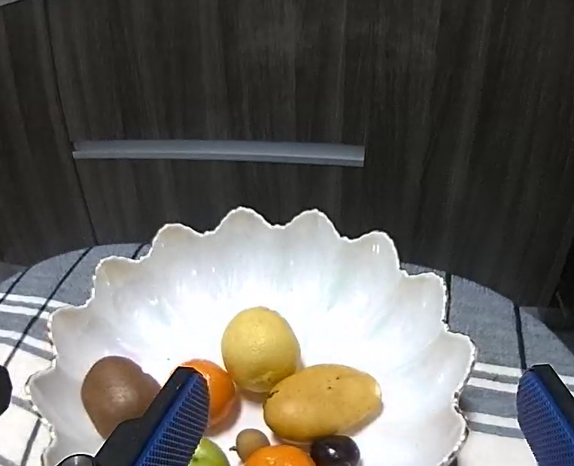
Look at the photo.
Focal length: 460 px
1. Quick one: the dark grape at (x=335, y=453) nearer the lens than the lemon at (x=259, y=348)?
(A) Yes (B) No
(A) Yes
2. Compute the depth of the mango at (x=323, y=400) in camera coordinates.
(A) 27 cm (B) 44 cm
(A) 27 cm
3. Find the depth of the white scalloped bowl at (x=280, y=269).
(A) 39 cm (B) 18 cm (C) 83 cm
(A) 39 cm
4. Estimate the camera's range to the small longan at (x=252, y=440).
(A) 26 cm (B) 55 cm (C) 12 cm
(A) 26 cm
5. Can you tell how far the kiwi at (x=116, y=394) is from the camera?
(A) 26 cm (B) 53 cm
(A) 26 cm
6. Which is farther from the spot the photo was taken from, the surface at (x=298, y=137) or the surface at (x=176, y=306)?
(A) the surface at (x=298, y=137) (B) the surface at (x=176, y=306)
(A) the surface at (x=298, y=137)
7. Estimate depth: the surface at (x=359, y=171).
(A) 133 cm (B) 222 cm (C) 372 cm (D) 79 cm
(D) 79 cm
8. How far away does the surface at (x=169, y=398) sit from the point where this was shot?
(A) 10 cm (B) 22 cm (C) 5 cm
(A) 10 cm
